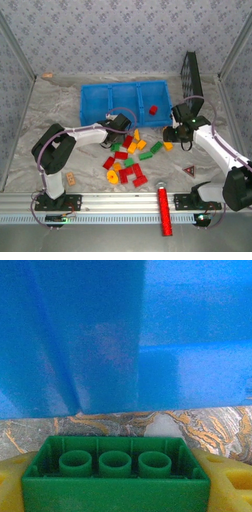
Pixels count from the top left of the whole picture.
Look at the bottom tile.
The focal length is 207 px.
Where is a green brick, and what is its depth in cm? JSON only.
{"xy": [114, 461], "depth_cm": 8.5}
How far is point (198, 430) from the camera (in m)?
0.103
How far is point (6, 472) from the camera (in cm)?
7.1
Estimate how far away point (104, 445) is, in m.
0.093
